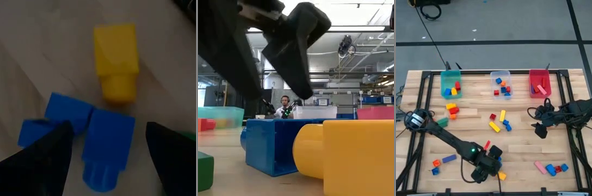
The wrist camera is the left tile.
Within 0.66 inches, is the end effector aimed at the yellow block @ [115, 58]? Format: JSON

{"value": false}

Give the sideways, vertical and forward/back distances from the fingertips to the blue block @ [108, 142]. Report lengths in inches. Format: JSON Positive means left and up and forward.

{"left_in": 0.1, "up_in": -0.5, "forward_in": 0.3}

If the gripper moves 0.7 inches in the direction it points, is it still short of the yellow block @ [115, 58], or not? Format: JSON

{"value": true}

